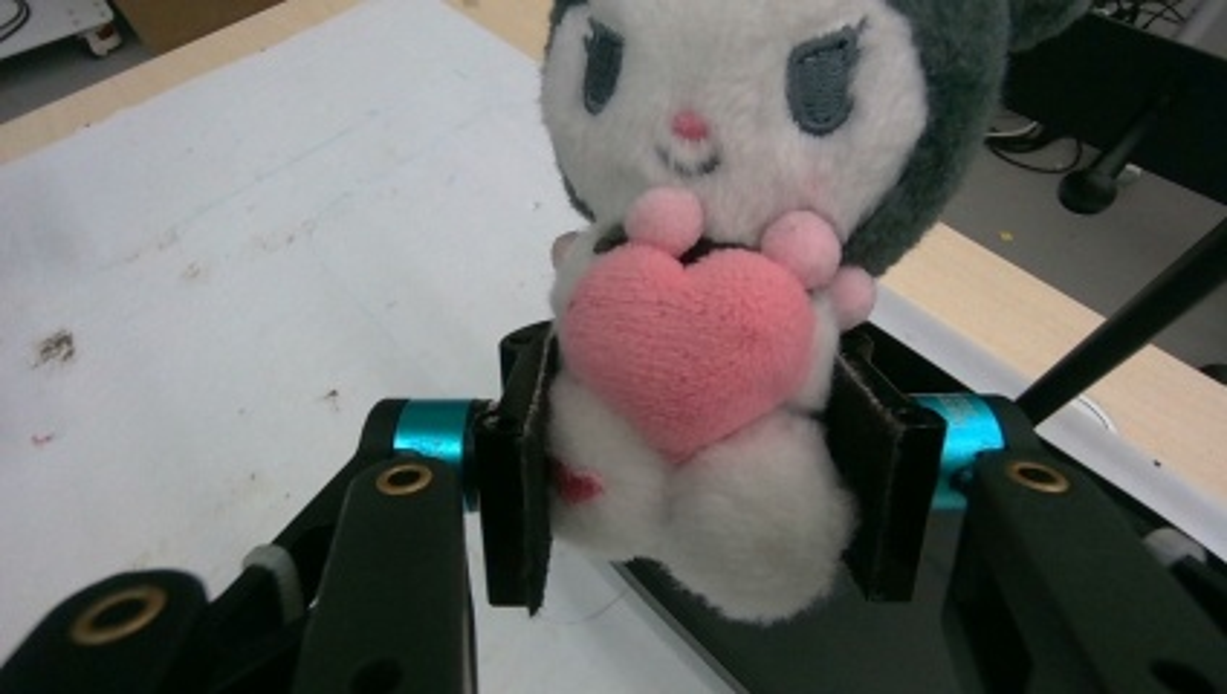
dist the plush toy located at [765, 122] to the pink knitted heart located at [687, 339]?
Straight line: 2.7 centimeters.

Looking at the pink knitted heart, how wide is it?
Around 2.8 centimeters across.

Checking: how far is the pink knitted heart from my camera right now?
Around 7.3 centimeters.

